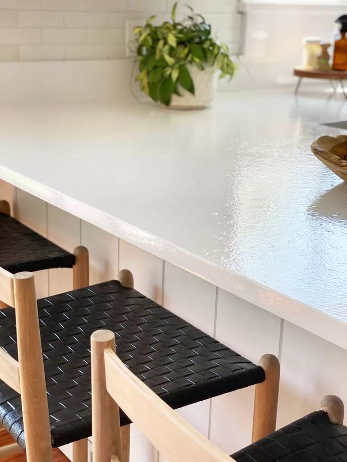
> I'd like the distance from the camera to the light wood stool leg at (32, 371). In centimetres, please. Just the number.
193.8
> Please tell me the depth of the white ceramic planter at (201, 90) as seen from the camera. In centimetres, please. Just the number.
325.8
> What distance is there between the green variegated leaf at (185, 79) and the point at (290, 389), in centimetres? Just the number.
137.0
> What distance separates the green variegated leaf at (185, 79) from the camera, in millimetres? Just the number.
3230
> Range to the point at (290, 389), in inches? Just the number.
85.8
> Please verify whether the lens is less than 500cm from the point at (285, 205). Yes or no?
Yes.
